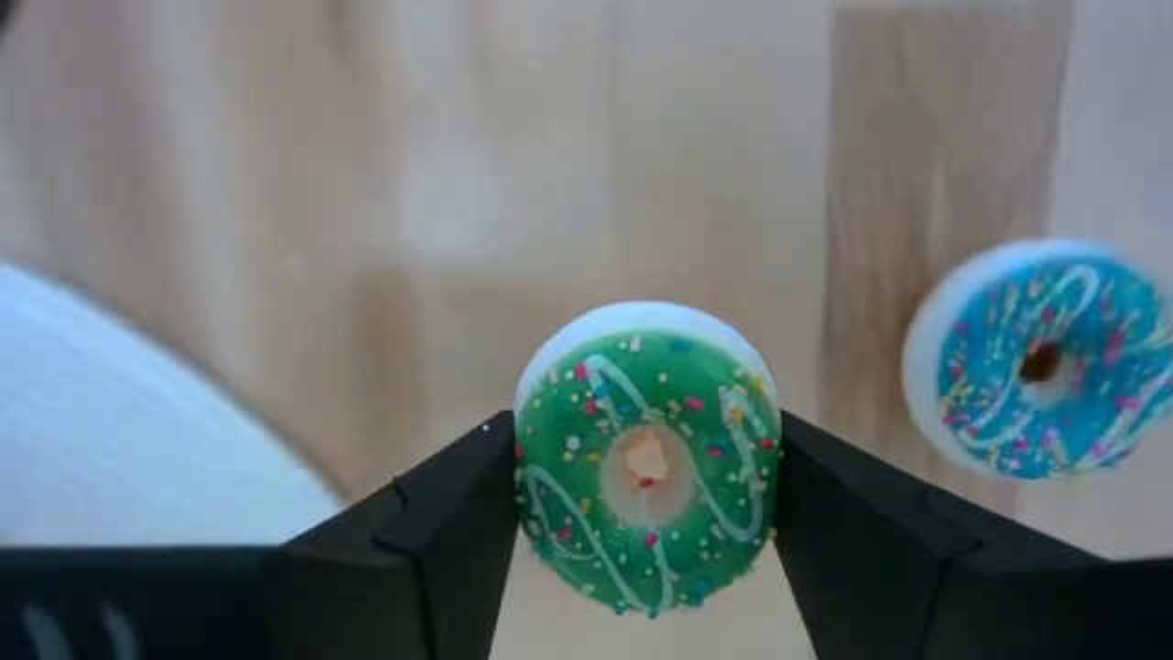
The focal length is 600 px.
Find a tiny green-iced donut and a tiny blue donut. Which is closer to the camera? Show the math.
Tiny green-iced donut: pixel (646, 404), depth ~ 8.7 cm
Tiny blue donut: pixel (1040, 340), depth ~ 11.5 cm
Compare the depths: 8.7 < 11.5
Closer to the camera: tiny green-iced donut
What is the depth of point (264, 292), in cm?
13.1
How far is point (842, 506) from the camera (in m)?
0.08
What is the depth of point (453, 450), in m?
0.09
